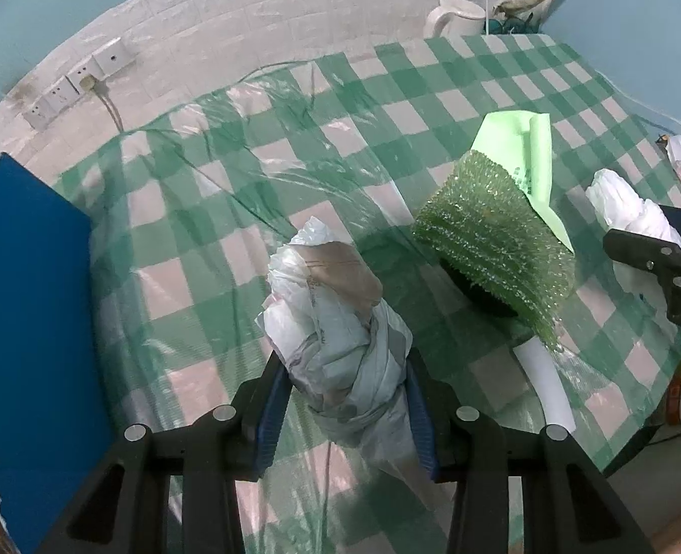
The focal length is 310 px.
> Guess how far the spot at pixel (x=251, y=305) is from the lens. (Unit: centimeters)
about 17.7 cm
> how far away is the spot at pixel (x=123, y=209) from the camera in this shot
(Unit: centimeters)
about 18.5 cm
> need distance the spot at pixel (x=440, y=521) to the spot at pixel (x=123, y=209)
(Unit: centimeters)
about 29.5 cm
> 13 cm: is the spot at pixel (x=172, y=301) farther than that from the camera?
yes
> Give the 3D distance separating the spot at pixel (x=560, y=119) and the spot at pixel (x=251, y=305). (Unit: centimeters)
about 34.5 cm
